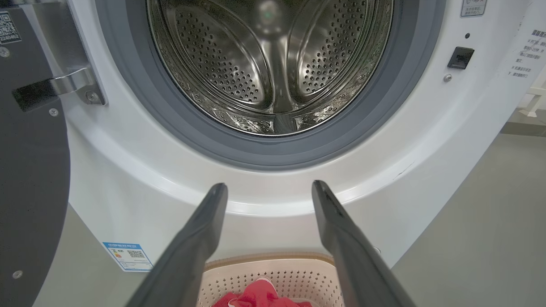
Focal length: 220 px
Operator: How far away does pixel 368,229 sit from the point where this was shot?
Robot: Approximately 36 cm.
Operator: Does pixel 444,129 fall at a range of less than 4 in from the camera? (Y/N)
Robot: N.
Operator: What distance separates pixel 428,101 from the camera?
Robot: Approximately 24 cm.
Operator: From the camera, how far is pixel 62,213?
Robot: Approximately 20 cm.
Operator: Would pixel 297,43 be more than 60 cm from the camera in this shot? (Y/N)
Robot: N.
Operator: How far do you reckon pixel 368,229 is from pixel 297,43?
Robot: Approximately 40 cm.
